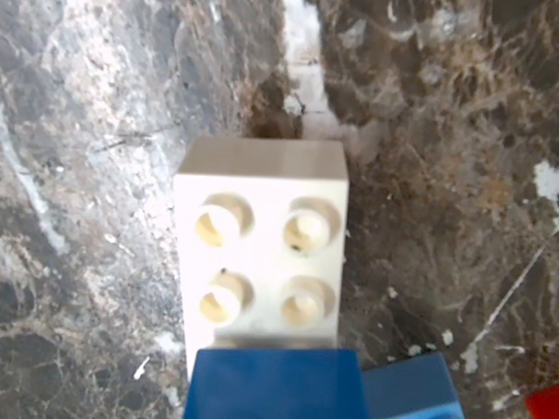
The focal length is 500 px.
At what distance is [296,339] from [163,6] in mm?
77

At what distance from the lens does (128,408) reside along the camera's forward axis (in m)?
0.168

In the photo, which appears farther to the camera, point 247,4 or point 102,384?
point 102,384

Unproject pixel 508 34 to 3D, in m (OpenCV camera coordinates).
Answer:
(0.054, -0.038, 0.114)

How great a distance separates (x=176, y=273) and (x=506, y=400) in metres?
0.110

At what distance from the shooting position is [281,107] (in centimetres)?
12.3

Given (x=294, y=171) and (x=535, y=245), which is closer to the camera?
(x=294, y=171)

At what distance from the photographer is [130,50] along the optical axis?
119mm

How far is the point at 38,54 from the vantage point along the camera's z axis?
0.394 ft

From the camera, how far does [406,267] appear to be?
142mm

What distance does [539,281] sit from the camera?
142 millimetres

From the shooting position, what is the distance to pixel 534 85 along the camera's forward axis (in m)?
0.119

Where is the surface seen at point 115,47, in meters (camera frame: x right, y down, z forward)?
(-0.040, -0.037, 0.118)

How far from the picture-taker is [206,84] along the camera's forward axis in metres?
0.121

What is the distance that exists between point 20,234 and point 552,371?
6.42 inches

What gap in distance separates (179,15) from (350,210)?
0.064m

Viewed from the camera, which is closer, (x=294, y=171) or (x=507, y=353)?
(x=294, y=171)

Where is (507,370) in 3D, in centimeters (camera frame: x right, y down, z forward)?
(7.0, 4.6, 15.6)

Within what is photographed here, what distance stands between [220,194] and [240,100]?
40 millimetres

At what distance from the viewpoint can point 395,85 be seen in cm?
12.0

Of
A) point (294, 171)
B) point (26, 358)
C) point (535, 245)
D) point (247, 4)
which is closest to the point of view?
point (294, 171)

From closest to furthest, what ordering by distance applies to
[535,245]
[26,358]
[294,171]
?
[294,171] → [535,245] → [26,358]

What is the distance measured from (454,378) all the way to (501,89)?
85 millimetres
